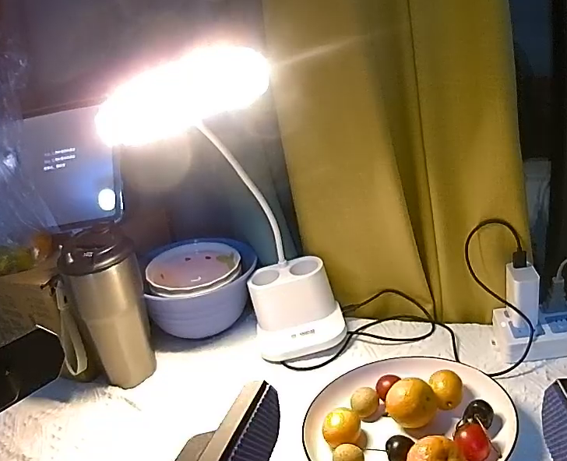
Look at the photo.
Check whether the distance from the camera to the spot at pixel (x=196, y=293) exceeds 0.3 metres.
yep
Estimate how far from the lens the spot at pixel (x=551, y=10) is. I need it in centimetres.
42.6 centimetres
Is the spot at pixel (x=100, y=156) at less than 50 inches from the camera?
yep
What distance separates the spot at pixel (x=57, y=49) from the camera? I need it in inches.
23.1 inches
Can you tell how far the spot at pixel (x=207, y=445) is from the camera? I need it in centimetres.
8.9 centimetres
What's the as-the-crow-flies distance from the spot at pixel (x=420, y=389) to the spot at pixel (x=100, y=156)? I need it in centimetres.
50.0 centimetres
